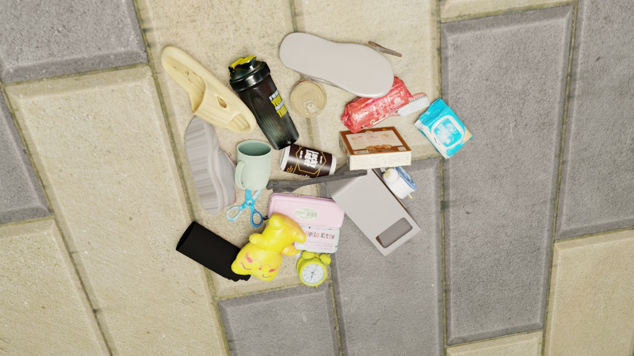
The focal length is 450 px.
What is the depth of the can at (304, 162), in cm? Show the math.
Opposite edges: (280, 156), (335, 169)
Actual size across the line of sight: about 13.9 cm
Apparent size = sqrt((335 - 280)^2 + (169 - 156)^2) = 57 px
Depth = focal length * actual size / apparent size = 450 * 13.9 / 57 = 109.7 cm
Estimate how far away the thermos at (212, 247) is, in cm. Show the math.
Opposite edges: (181, 236), (250, 276)
Actual size across the line of sight: about 20.8 cm
Apparent size = sqrt((250 - 181)^2 + (276 - 236)^2) = 80 px
Depth = focal length * actual size / apparent size = 450 * 20.8 / 80 = 117.0 cm
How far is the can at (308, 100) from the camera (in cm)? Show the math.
Opposite edges: (308, 79), (308, 117)
Actual size across the line of sight: about 9.1 cm
Apparent size = 117 - 79 = 38 px
Depth = focal length * actual size / apparent size = 450 * 9.1 / 38 = 107.8 cm
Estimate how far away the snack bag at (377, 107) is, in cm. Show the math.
Opposite edges: (344, 124), (406, 87)
Actual size across the line of sight: about 17.2 cm
Apparent size = sqrt((406 - 344)^2 + (124 - 87)^2) = 72 px
Depth = focal length * actual size / apparent size = 450 * 17.2 / 72 = 107.5 cm
